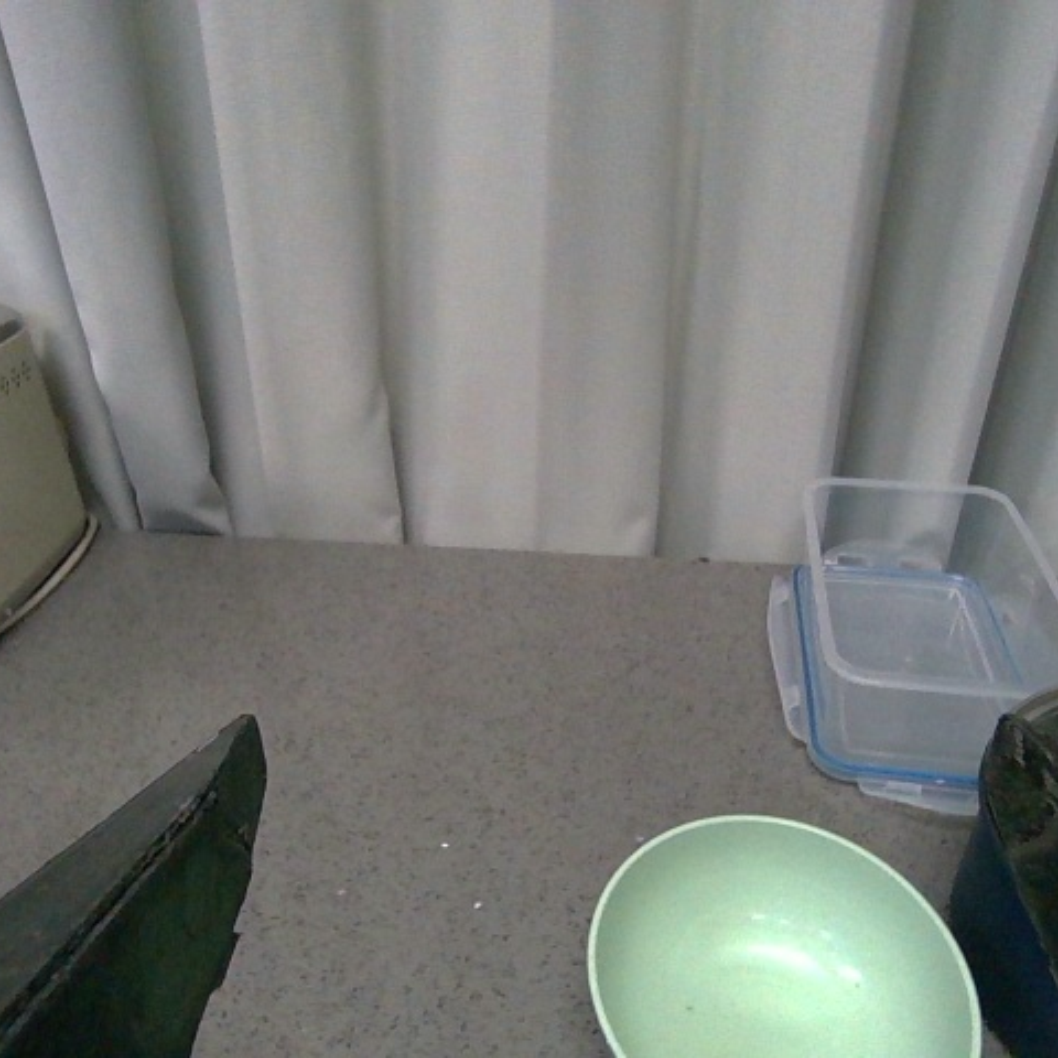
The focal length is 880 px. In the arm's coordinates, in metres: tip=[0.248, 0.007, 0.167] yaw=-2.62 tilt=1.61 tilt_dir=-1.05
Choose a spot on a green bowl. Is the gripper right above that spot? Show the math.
Green bowl: at (785, 946)
Spot straight below the gripper: below the picture
Gap right in the picture: about 0.086 m
Gap up in the picture: about 0.162 m
Picture right, in the arm's axes = (cos(yaw), sin(yaw)) = (cos(-2.62), sin(-2.62)) = (-0.867, -0.498)
Picture up, in the arm's axes = (-sin(yaw), cos(yaw)) = (0.498, -0.867)
Move = gap right * picture right + gap up * picture up = 0.086 * (-0.867, -0.498) + 0.162 * (0.498, -0.867) = (0.006, -0.183) m
New position = tip + move = (0.248, 0.007) + (0.006, -0.183) = (0.254, -0.176) m
Distance to move = sqrt(0.006^2 + (-0.183)^2) = 0.183 m
Lined up (within 0.02 m)? 0.183 >= 0.02, so no
